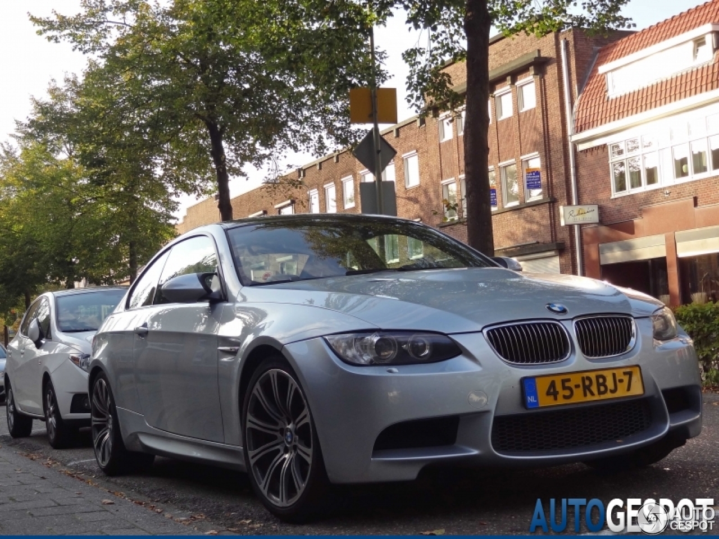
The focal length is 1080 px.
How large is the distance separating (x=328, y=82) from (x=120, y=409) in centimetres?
1078

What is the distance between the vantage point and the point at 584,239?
34969 mm

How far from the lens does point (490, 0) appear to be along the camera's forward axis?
18.6 m

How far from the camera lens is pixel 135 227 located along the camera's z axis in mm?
32188

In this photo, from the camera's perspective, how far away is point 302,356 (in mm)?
4656

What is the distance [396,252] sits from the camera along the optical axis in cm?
619

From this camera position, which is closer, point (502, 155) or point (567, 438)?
point (567, 438)

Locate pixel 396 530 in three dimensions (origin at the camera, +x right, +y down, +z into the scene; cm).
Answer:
(15, 109, 449)

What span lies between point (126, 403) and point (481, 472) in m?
2.90

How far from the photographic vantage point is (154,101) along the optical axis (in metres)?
27.1

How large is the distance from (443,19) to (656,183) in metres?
15.7

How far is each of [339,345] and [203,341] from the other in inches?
51.2

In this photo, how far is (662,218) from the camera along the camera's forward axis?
3178 centimetres

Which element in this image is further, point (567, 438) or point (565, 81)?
point (565, 81)

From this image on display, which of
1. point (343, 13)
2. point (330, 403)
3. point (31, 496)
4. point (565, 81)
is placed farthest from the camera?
point (565, 81)

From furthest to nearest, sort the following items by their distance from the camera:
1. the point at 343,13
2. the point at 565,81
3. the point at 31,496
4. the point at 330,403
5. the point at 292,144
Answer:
the point at 565,81 > the point at 292,144 > the point at 343,13 > the point at 31,496 > the point at 330,403

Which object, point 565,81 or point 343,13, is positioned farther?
point 565,81

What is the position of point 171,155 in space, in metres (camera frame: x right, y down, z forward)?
(-5.19, -3.16, 29.72)

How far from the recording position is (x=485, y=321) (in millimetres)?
4535

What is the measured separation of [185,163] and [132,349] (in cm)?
2204

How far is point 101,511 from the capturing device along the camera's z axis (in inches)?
211

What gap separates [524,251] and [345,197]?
1599 cm

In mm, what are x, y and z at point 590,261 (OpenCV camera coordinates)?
(7442, -262, 34656)
